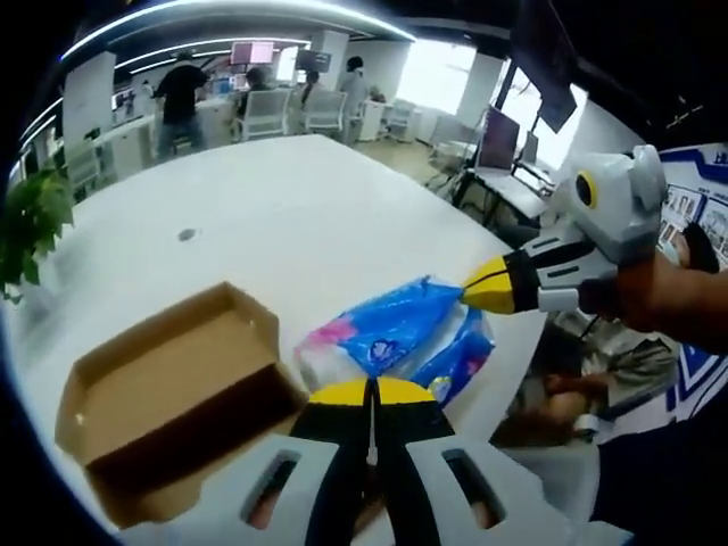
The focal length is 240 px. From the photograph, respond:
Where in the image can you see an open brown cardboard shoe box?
(170, 387)

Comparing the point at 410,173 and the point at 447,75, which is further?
the point at 447,75

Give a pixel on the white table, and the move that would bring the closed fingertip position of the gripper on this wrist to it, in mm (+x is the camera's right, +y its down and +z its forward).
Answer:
(284, 205), offset (-202, -202, 392)

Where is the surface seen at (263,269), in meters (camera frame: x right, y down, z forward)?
(-0.182, -0.003, 0.370)

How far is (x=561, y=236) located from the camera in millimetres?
158

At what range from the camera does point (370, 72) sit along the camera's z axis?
13.273ft

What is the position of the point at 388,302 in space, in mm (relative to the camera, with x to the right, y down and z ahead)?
(10, 21, 160)

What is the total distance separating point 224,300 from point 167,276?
0.157 meters

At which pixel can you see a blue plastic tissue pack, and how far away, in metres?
[398, 336], 0.139 metres

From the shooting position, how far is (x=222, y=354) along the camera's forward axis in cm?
19.8

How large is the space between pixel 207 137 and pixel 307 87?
4.445ft

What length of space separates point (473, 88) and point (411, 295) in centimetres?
499.2

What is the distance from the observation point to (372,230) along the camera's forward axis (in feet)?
1.688

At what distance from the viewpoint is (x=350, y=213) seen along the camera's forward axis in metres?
0.544

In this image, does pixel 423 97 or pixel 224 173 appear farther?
pixel 423 97

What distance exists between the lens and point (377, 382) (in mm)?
103

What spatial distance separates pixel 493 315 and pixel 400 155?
3.653 metres

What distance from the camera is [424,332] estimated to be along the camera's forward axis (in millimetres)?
145

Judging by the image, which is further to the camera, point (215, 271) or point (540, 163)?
point (540, 163)

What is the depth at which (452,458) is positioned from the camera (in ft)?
0.170
